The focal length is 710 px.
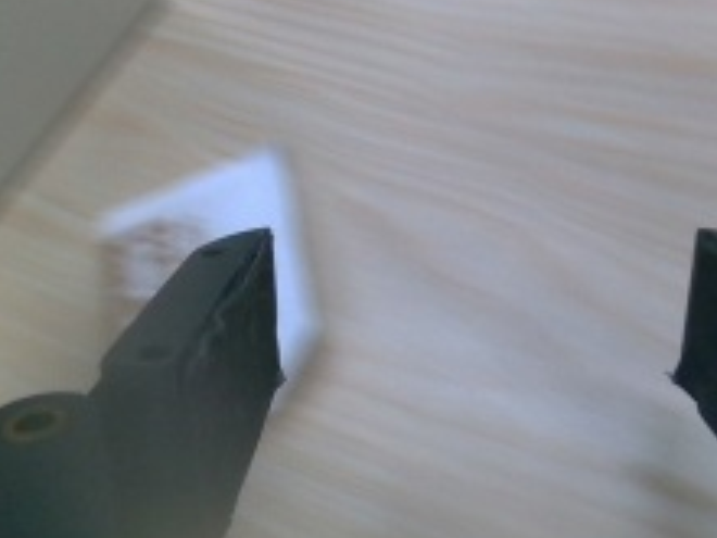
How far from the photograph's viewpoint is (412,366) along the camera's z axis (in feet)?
0.490

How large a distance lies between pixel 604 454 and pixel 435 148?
0.268 ft

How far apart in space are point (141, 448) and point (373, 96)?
133mm

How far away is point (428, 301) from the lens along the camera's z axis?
0.155 metres

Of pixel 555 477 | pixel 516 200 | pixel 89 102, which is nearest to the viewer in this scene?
pixel 555 477

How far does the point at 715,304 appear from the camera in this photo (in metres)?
0.089

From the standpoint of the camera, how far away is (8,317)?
18.4cm

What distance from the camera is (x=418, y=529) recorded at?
135mm

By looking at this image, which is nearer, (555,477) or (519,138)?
(555,477)

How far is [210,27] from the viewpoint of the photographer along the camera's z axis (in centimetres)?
21.6

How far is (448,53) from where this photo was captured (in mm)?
185

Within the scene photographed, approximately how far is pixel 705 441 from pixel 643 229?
46 mm

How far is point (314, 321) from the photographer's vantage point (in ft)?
0.526

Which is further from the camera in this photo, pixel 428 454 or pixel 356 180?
pixel 356 180

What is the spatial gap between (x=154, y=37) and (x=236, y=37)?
0.092ft

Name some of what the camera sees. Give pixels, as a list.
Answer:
- sachet (223, 226)

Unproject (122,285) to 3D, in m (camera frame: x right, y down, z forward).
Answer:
(-0.057, 0.004, 0.180)

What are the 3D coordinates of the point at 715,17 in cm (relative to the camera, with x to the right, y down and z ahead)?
(9.0, -6.3, 16.7)
